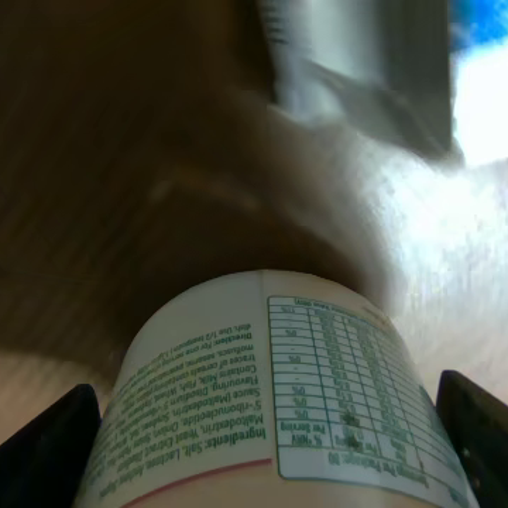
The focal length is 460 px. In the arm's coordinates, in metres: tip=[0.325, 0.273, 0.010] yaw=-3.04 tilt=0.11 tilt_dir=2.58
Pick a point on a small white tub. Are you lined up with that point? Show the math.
Small white tub: pixel (273, 369)
Where the gripper would land: (255, 353)
Gap right in the image ≈ 0.001 m
Gap up in the image ≈ 0.026 m (measured parallel to the ground, though from here the point appears below the landing spot)
Image right, in the arm's axes = (cos(yaw), sin(yaw)) = (cos(-3.04), sin(-3.04)) = (-0.995, -0.101)
Image up, in the arm's axes = (-sin(yaw), cos(yaw)) = (0.101, -0.995)
Move = gap right × image right + gap up × image up = 0.001 × (-0.995, -0.101) + 0.026 × (0.101, -0.995) = (0.002, -0.026) m
New position = tip + move = (0.325, 0.273) + (0.002, -0.026) = (0.327, 0.247) m
Length of the move = √(0.002² + (-0.026)²) = 0.026 m
Lined up (within 0.02 m)? 0.026 ≥ 0.02, so no
